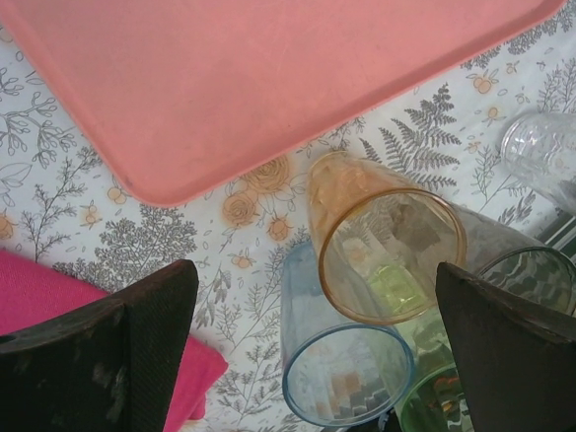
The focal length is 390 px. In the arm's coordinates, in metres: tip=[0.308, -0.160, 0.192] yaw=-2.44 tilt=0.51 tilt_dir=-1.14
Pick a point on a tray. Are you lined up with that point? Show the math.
Tray: at (191, 82)
Where the gripper would land: (284, 161)
Offset right in the picture ≈ -0.067 m
Offset up in the picture ≈ 0.063 m
Picture right, in the arm's axes = (cos(yaw), sin(yaw)) = (cos(-2.44), sin(-2.44)) = (-0.764, -0.645)
Picture up, in the arm's axes = (-sin(yaw), cos(yaw)) = (0.645, -0.764)
Move = offset right × picture right + offset up × picture up = -0.067 × (-0.764, -0.645) + 0.063 × (0.645, -0.764) = (0.092, -0.005) m
New position = tip + move = (0.308, -0.160) + (0.092, -0.005) = (0.400, -0.165) m
Length of the move = √(0.092² + (-0.005)²) = 0.092 m
Lined up (within 0.02 m)? 0.092 ≥ 0.02, so no
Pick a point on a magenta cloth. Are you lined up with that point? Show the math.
Magenta cloth: at (36, 294)
Where the gripper would land: (284, 161)
Offset right in the picture ≈ -0.204 m
Offset up in the picture ≈ -0.095 m
Picture right, in the arm's axes = (cos(yaw), sin(yaw)) = (cos(-2.44), sin(-2.44)) = (-0.764, -0.645)
Picture up, in the arm's axes = (-sin(yaw), cos(yaw)) = (0.645, -0.764)
Move = offset right × picture right + offset up × picture up = -0.204 × (-0.764, -0.645) + (-0.095) × (0.645, -0.764) = (0.095, 0.204) m
New position = tip + move = (0.308, -0.160) + (0.095, 0.204) = (0.403, 0.044) m
Length of the move = √(0.095² + 0.204²) = 0.225 m
Lined up (within 0.02 m)? 0.225 ≥ 0.02, so no
